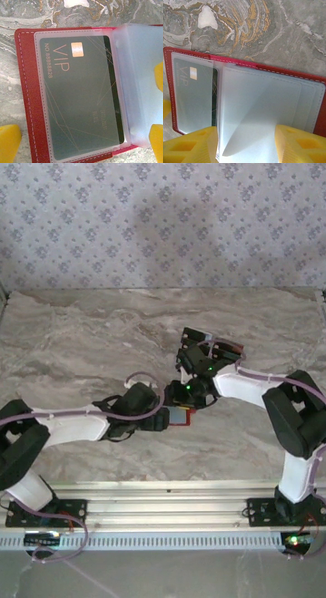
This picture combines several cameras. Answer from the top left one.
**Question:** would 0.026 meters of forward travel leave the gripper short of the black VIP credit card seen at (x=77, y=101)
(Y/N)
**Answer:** N.

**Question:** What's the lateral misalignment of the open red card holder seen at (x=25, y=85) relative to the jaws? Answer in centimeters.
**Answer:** 4.0 centimeters to the left or so.

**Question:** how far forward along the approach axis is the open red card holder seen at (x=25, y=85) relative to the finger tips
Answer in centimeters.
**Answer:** Around 1.1 centimeters to go.

